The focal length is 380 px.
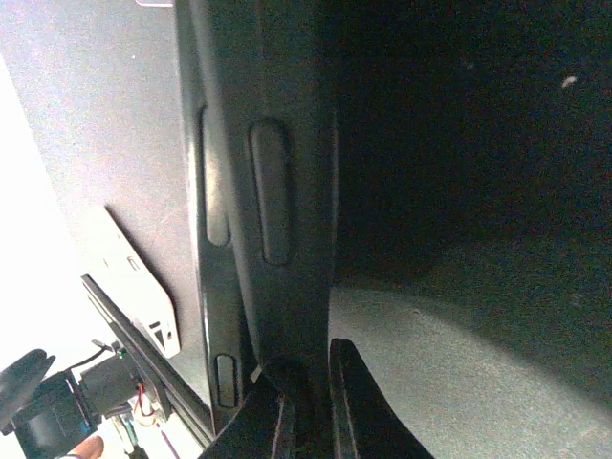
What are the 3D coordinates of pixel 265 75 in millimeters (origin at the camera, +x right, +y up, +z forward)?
(-4, 19, 45)

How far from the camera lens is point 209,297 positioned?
6.4 centimetres

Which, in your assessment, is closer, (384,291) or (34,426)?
(384,291)

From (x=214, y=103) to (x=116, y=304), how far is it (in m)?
0.567

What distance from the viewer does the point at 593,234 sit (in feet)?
0.216

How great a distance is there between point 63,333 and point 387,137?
841mm

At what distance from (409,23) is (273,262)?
5.9 centimetres

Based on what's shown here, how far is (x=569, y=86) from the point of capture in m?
0.061

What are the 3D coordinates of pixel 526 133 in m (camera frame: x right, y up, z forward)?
(0.041, 0.018, 0.068)

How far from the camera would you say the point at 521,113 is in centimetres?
6.8

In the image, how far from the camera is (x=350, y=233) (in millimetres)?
113

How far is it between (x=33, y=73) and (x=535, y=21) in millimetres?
499

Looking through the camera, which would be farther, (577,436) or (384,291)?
(384,291)

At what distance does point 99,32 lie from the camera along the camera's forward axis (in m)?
0.214

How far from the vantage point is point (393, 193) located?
0.096m

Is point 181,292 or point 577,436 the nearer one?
point 577,436

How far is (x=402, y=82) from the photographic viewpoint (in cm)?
8.4

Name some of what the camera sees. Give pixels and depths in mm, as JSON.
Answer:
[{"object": "black phone case", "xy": [277, 191], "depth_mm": 50}]
